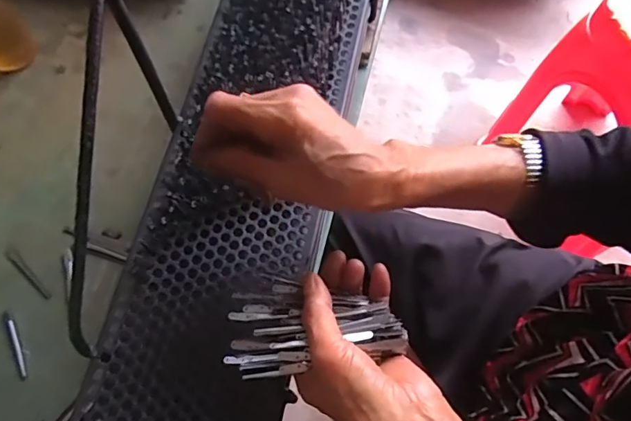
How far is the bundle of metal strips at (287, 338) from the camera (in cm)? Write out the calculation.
Endpoints: (222, 359), (408, 340)
True span ≈ 12.9 cm
Apparent span = sqrt((408 - 222)^2 + (359 - 340)^2) = 187 px
Focal length ≈ 490 px
Distance from the camera = focal length * true span / apparent span = 490 * 12.9 / 187 = 33.8 cm
